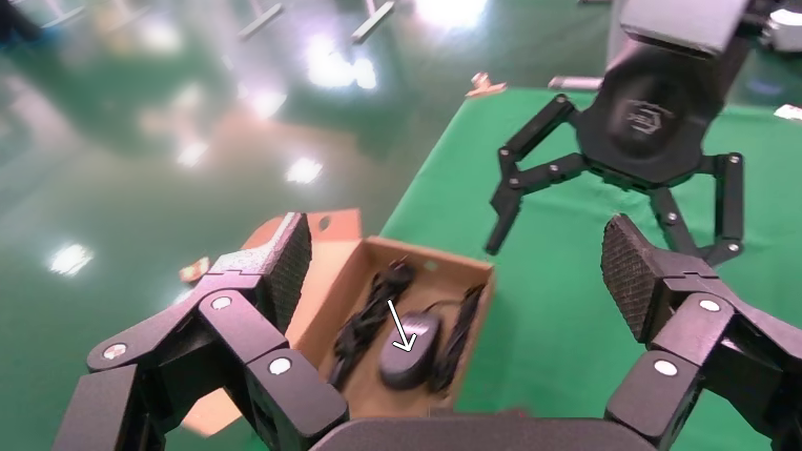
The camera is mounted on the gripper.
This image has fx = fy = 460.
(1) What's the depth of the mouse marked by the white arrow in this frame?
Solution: 50.0 centimetres.
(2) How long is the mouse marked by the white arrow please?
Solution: 8.6 centimetres.
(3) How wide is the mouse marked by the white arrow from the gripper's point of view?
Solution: 5.6 centimetres.
